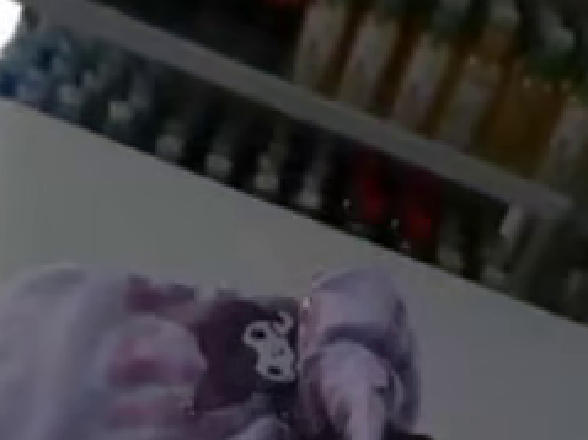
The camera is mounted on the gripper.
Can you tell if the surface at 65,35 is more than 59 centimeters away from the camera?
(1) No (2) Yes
2
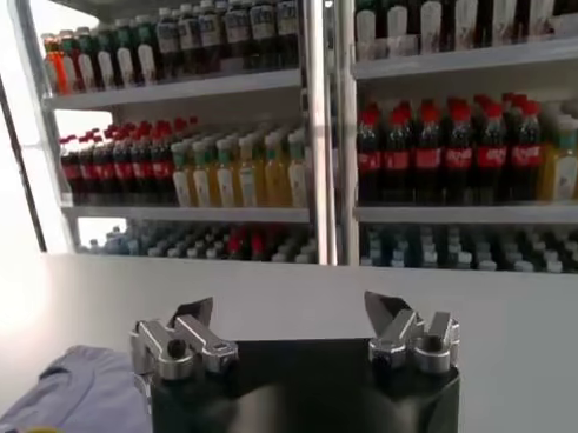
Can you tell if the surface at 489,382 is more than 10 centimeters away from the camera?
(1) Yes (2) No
1
